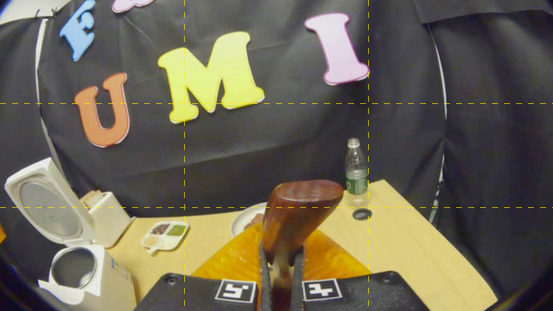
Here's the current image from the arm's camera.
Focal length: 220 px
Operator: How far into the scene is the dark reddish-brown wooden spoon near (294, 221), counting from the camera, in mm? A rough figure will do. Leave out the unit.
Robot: 81
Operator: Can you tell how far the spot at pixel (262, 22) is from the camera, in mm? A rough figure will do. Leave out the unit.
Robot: 626
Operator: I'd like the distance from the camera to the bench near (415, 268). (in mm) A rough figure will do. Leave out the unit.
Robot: 298
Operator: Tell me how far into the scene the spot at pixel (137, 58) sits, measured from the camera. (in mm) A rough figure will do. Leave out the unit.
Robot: 613
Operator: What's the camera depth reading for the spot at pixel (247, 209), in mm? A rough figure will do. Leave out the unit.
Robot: 636
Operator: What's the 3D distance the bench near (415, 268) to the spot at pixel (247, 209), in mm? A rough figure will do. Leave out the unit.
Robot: 499
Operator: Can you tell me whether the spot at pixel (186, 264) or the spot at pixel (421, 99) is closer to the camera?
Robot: spot at pixel (186, 264)
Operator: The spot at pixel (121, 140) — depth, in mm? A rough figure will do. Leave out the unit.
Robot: 686
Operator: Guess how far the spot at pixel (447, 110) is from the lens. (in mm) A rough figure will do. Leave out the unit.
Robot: 677
